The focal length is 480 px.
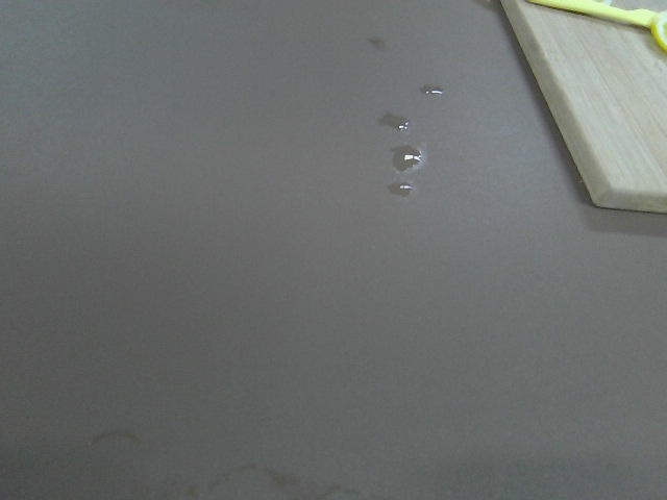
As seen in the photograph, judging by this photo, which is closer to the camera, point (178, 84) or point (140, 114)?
point (140, 114)

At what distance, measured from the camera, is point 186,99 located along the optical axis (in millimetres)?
306

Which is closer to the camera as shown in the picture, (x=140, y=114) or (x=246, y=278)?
(x=246, y=278)

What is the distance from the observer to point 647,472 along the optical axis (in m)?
0.199

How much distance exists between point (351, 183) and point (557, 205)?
12.6 centimetres

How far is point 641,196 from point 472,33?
0.208 metres

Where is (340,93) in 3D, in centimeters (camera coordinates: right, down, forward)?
(0.4, -10.7, 33.3)

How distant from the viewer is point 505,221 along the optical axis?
278 millimetres

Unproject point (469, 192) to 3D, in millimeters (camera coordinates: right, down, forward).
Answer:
(81, -34, 290)

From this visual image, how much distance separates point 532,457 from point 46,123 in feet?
0.993

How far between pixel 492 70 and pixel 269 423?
0.319m

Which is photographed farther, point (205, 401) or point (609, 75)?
point (609, 75)

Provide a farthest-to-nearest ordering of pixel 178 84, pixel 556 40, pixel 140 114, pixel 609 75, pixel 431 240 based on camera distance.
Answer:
pixel 556 40, pixel 609 75, pixel 178 84, pixel 140 114, pixel 431 240

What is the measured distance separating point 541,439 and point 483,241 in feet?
0.348

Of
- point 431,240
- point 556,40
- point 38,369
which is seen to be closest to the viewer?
point 38,369

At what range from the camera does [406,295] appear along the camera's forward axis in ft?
0.779

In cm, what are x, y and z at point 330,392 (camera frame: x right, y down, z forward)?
(-0.2, 6.0, 20.2)

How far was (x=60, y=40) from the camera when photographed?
327 mm

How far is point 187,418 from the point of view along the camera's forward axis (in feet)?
0.616

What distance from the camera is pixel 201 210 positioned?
0.252 m

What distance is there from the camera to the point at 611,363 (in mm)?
230

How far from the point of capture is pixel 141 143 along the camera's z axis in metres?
0.277

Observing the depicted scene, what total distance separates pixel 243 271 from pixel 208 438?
0.078 metres
